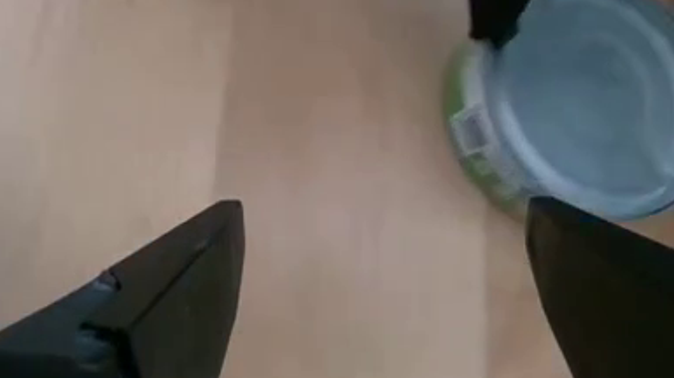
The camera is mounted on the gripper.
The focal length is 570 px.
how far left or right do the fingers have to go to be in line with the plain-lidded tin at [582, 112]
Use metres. 0.076 meters right
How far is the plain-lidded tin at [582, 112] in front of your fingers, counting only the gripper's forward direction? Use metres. 0.084 meters
